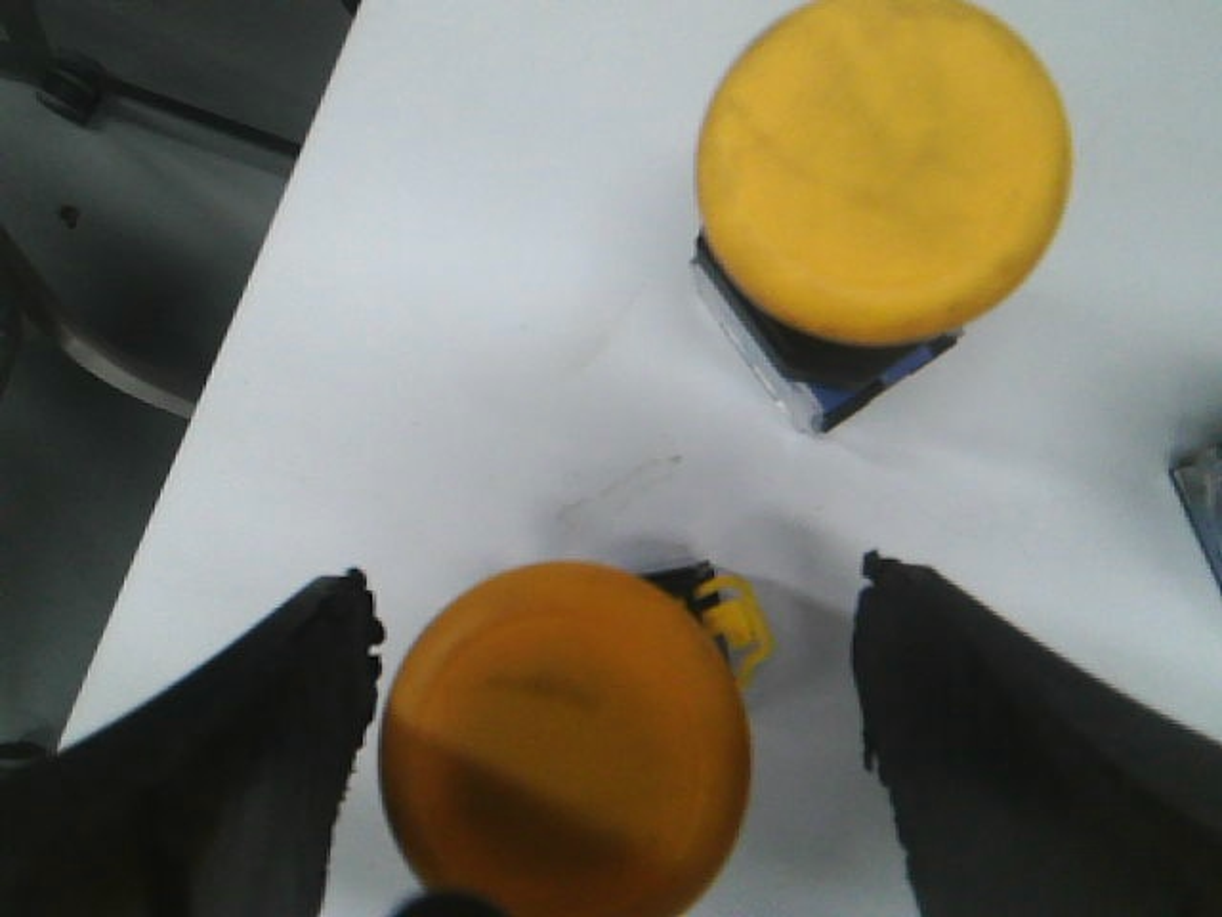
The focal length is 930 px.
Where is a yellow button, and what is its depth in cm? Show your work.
Position in the image: (884, 157)
Opposite edges: (697, 172), (1068, 172)
Size in the image = 1068 - 697 = 371 px
Physical size ~ 3.8 cm
Depth = focal length * physical size / size in the image = 930 * 3.8 / 371 = 9.5 cm
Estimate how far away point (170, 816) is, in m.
0.071
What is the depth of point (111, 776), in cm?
7.1
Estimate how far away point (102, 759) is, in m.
0.073
